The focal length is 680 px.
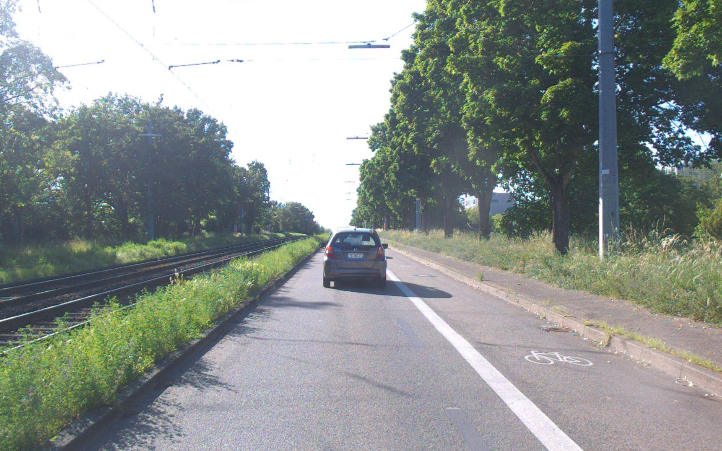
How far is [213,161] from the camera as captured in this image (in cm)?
7148

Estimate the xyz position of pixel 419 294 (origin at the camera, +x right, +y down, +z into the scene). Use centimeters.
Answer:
(137, 152, 1573)

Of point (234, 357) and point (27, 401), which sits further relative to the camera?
point (234, 357)

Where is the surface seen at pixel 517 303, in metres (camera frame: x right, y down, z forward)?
(3.36, 1.59, 14.55)

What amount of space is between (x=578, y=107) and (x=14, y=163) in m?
27.0

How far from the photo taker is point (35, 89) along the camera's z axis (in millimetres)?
35854

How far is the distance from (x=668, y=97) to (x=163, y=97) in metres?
53.1

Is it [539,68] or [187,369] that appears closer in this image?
[187,369]

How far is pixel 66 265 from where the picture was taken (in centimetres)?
2375

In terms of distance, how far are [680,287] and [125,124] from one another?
58.6 metres

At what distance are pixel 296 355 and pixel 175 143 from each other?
56.6 meters

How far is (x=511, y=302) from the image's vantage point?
47.7ft

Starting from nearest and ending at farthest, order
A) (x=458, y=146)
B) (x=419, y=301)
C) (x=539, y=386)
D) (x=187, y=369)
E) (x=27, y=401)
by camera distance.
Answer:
(x=27, y=401) → (x=539, y=386) → (x=187, y=369) → (x=419, y=301) → (x=458, y=146)

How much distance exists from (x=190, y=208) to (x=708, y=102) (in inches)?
2494

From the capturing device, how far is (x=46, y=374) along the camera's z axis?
4.42 metres

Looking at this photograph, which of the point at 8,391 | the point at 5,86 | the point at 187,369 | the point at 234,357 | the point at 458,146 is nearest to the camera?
the point at 8,391

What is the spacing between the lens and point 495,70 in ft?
76.0

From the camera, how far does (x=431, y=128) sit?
31469 mm

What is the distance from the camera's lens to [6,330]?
1119cm

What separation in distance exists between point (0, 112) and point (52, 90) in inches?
113

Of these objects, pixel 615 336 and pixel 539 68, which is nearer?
pixel 615 336

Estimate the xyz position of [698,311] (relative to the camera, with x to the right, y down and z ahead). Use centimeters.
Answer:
(519, 127, 1041)

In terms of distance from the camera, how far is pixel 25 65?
3536 cm
